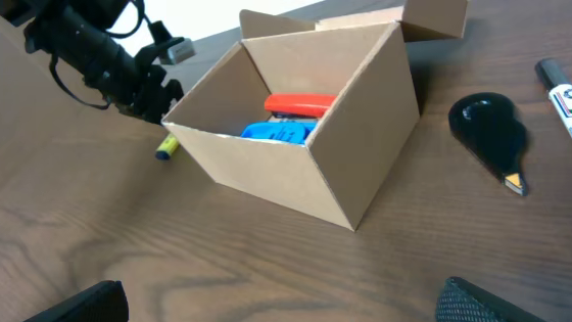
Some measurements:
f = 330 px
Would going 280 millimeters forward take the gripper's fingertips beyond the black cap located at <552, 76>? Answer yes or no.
Yes.

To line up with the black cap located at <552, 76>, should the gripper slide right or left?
Right.

